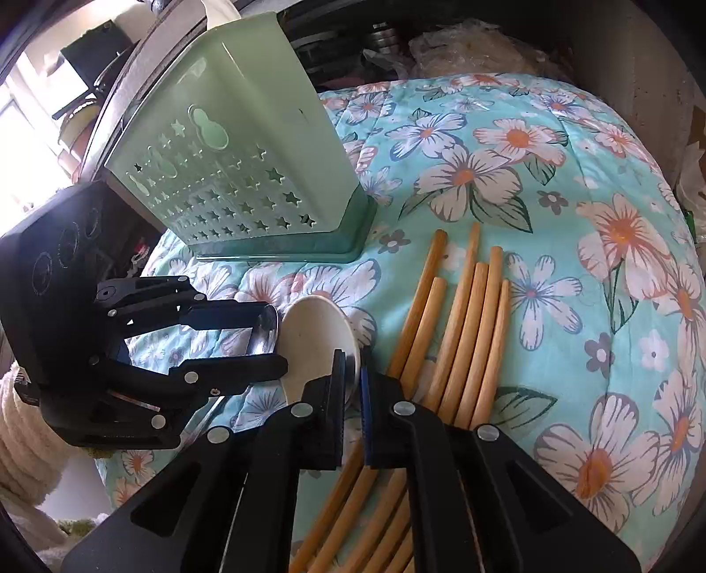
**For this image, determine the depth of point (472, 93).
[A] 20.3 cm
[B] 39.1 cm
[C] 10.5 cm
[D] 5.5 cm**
[A] 20.3 cm

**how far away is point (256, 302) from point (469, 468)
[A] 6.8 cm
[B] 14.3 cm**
[B] 14.3 cm

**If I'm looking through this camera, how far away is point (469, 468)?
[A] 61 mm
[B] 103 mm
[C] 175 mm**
[A] 61 mm

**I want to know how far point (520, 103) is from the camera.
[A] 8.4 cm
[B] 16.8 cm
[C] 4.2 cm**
[B] 16.8 cm

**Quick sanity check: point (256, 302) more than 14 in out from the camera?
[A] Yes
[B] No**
[B] No

